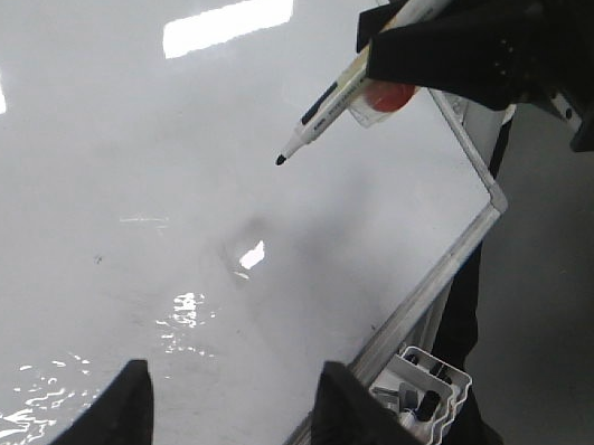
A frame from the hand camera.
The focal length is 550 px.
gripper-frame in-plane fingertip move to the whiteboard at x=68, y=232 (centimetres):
left by 8, then down by 2
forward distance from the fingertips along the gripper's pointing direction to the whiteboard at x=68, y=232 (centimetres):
17
